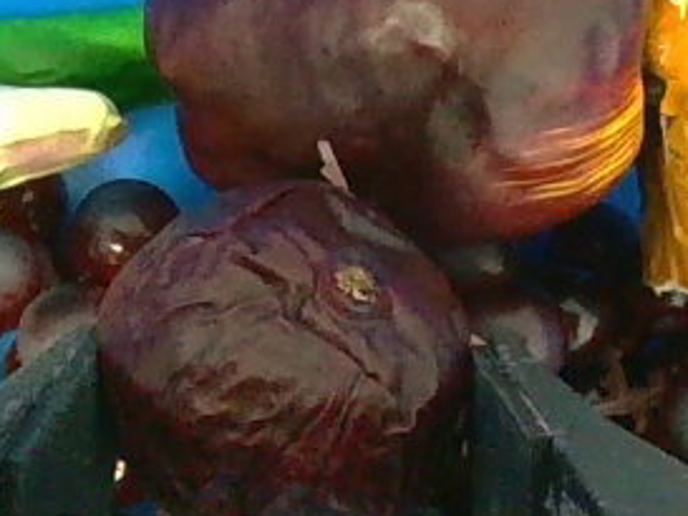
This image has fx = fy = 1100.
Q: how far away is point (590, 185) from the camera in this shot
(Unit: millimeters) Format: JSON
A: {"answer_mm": 170}
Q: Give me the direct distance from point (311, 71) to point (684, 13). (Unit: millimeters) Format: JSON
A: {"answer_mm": 60}
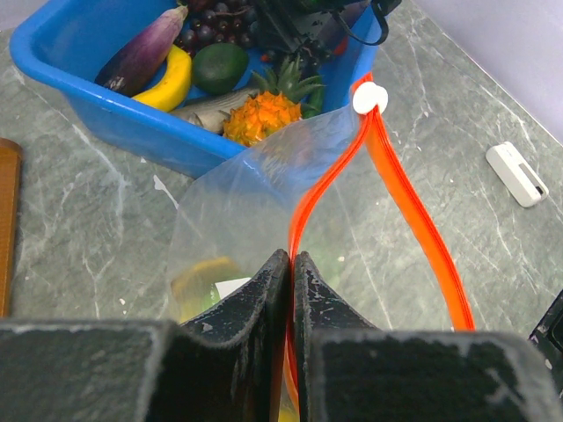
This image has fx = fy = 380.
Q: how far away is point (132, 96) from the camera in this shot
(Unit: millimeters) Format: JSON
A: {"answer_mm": 451}
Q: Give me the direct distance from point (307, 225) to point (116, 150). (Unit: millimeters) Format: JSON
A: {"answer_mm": 240}
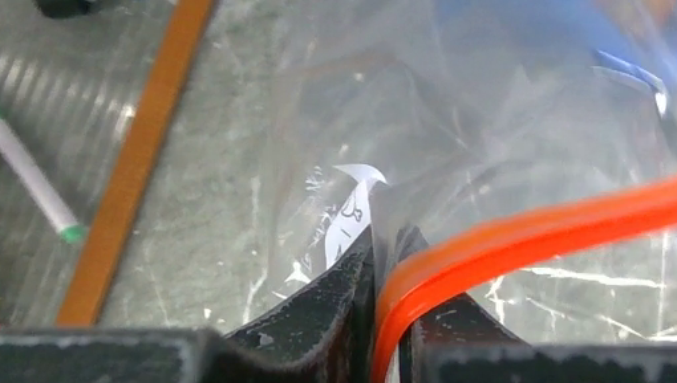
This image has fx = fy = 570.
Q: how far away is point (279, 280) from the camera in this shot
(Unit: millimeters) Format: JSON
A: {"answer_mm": 397}
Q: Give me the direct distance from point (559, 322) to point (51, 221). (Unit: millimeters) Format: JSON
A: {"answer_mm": 347}
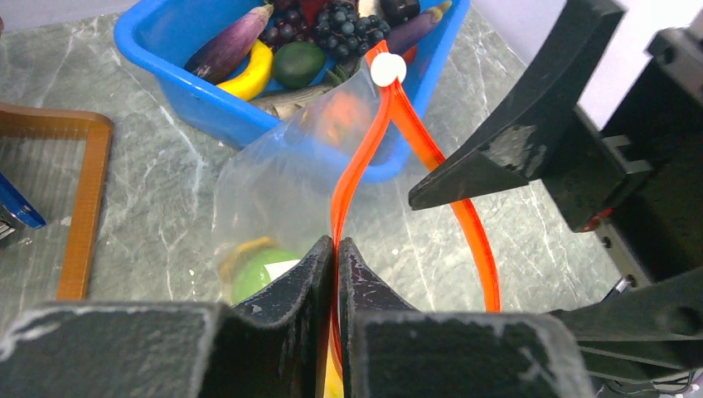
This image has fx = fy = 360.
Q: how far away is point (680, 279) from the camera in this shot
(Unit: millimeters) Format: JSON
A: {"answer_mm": 107}
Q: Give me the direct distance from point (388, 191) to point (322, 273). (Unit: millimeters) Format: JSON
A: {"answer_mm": 394}
